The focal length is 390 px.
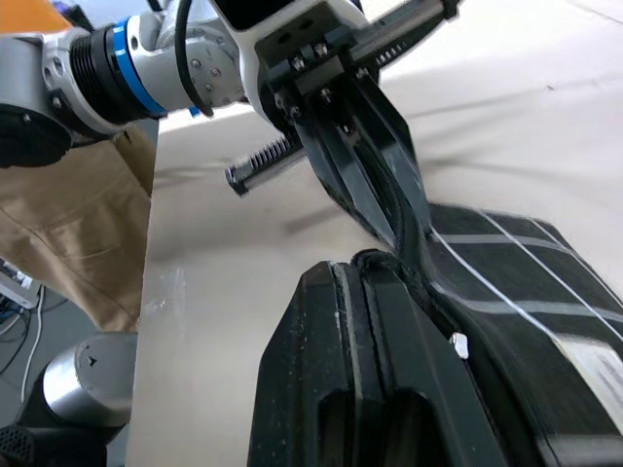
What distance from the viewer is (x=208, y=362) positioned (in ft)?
0.63

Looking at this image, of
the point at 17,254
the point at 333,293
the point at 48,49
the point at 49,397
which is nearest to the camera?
the point at 333,293

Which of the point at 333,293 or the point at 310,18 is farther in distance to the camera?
the point at 310,18

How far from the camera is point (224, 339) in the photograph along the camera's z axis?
0.653 ft

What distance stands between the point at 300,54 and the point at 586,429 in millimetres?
141

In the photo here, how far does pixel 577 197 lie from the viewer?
203 millimetres

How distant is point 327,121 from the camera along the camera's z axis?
0.15 m

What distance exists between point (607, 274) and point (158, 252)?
9.60 inches

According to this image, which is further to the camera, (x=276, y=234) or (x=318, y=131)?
(x=276, y=234)

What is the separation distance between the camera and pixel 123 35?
0.21 metres

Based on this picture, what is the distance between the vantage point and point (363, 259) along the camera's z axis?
0.281ft

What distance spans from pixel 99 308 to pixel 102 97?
586mm

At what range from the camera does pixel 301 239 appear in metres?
0.23

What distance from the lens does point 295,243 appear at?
0.23 metres

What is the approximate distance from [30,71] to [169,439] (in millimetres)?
215

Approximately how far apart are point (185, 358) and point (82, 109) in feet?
0.52

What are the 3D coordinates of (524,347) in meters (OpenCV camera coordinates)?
(0.061, 0.032, 0.107)

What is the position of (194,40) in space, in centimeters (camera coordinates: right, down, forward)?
(-5.9, -10.1, 20.0)

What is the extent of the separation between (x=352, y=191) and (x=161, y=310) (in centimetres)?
13.9

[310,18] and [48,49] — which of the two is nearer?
[310,18]

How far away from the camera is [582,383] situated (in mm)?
99

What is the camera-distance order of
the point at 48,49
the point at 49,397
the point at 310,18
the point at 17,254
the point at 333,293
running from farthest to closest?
the point at 17,254 > the point at 49,397 > the point at 48,49 > the point at 310,18 > the point at 333,293

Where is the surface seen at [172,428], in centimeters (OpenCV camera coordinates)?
(-6.2, 9.0, 17.6)
